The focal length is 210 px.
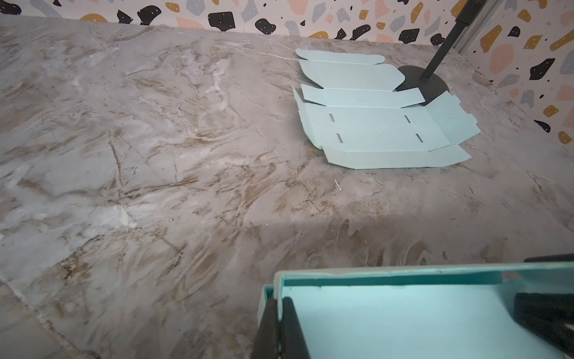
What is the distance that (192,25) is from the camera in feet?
1.598

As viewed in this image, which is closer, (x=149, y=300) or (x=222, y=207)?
(x=149, y=300)

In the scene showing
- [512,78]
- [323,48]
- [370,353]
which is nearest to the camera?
[370,353]

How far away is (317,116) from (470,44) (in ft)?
2.015

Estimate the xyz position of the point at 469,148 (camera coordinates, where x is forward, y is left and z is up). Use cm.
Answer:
(37.7, -31.1, 4.7)

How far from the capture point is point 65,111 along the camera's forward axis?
278mm

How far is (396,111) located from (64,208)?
0.492 meters

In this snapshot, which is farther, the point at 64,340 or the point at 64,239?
the point at 64,239

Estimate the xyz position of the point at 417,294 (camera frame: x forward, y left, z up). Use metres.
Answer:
(0.114, -0.071, -0.058)

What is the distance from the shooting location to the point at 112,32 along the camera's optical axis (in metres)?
0.402

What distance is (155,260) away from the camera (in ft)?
0.642

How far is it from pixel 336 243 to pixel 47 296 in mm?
270

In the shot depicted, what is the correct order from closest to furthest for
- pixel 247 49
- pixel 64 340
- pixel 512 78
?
pixel 64 340 → pixel 247 49 → pixel 512 78

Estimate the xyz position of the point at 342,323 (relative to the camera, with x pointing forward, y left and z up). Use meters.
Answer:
(0.099, -0.026, -0.065)

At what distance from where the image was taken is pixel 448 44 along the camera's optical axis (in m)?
0.401

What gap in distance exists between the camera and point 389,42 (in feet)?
2.040

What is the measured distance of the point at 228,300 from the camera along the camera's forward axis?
0.188 metres

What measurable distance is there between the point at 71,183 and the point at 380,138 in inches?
16.33

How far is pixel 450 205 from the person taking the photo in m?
0.298

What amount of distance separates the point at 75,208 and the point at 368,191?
1.109ft

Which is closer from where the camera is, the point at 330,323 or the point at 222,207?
the point at 330,323

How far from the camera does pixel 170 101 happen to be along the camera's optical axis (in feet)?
1.055
